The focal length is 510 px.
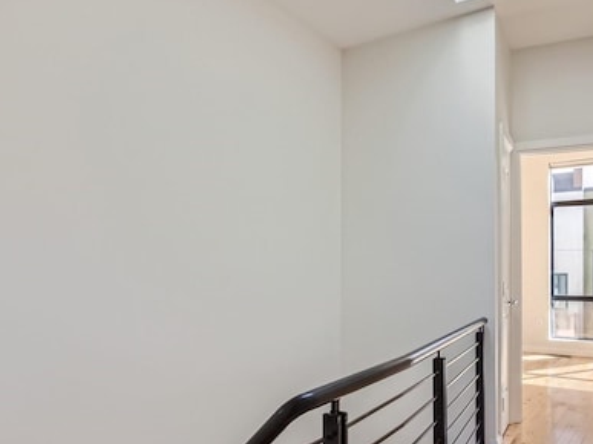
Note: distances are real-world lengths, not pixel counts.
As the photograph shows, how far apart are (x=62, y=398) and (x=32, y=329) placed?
313 millimetres

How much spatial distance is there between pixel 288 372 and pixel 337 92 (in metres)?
2.13

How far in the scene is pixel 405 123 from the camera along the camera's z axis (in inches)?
145

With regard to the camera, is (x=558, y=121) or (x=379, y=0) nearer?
(x=379, y=0)

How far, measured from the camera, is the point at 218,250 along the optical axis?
2.81 meters

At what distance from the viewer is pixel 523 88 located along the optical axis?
4115 mm

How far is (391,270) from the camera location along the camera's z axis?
3631 millimetres

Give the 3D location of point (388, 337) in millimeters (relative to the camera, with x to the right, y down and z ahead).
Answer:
(667, 839, 3613)

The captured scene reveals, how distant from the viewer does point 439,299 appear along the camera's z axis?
11.1ft

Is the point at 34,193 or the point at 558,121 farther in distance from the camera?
the point at 558,121

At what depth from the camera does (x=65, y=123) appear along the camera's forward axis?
2138 mm

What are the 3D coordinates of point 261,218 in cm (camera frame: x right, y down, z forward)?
(-21, -2, 314)

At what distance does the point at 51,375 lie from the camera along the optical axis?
2004 millimetres

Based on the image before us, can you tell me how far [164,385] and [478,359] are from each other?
1.85 m

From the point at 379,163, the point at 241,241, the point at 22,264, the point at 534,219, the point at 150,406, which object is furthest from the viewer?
the point at 534,219

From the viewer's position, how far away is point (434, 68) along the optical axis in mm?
3582

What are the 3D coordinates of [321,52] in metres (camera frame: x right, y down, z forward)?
(0.18, -1.22, 3.83)

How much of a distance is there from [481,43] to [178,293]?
8.22ft

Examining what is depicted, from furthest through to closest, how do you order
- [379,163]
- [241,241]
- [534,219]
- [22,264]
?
1. [534,219]
2. [379,163]
3. [241,241]
4. [22,264]

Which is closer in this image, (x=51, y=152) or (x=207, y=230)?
(x=51, y=152)

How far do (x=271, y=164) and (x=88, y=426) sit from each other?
5.96 ft

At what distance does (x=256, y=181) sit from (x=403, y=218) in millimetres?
1138

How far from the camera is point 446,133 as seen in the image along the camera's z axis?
347 cm
